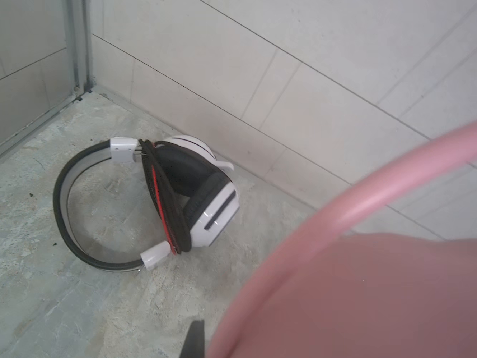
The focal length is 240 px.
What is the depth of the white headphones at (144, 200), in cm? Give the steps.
Physical size: about 21.5 cm
Endpoints: (54, 212), (236, 189)
Size in pixels = sqrt((236 - 54)^2 + (212 - 189)^2) = 183 px
Distance = focal length * physical size / size in pixels = 240 * 21.5 / 183 = 28.2 cm
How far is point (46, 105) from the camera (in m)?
0.437
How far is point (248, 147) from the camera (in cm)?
46.8
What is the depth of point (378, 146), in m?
0.383
